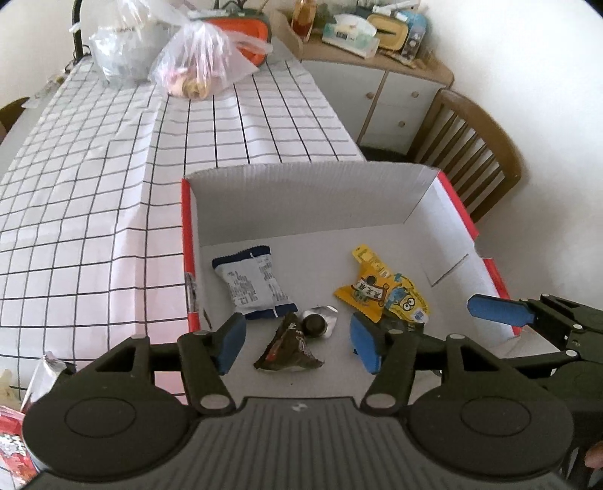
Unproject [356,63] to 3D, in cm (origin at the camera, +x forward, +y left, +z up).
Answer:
(67.8, -16.8, 54.5)

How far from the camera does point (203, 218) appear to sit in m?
0.266

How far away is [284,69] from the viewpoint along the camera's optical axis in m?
0.590

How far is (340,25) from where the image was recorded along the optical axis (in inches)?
25.84

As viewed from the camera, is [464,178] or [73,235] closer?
[73,235]

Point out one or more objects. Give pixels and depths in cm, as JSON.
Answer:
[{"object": "white checked cloth", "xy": [94, 188], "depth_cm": 32.3}, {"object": "white cardboard box", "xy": [301, 199], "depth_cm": 28.5}, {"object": "blue-and-white packet", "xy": [252, 283], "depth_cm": 27.5}, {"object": "dark triangular packet", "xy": [288, 348], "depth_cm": 23.2}]

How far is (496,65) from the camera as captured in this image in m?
0.592

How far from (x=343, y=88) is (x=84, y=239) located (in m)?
0.776

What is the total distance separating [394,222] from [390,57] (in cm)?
77.0

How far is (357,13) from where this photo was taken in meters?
0.690

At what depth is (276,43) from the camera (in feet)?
2.236

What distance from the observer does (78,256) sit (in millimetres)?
268

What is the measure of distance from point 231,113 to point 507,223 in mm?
871

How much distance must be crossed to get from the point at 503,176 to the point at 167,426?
916 millimetres

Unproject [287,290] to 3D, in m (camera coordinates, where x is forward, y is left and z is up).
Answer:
(0.297, 0.012, -0.041)

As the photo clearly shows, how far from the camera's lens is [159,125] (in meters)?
0.400

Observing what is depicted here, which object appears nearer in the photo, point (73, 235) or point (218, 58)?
point (73, 235)

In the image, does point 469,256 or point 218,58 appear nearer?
point 469,256
